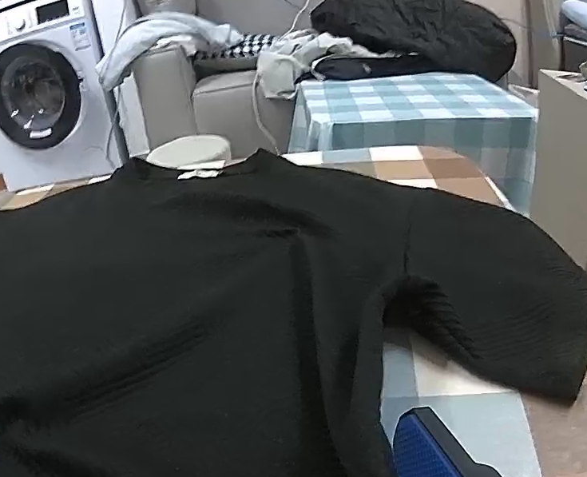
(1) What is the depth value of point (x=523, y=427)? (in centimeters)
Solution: Roughly 26.1 centimeters.
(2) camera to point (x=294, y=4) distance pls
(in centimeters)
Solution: The depth is 241.6 centimeters.
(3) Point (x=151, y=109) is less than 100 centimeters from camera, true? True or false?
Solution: False
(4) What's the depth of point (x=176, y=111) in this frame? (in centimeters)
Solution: Roughly 188.8 centimeters.
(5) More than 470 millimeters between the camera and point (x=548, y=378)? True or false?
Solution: False
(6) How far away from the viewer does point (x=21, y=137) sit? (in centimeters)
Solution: I'd estimate 202.6 centimeters.
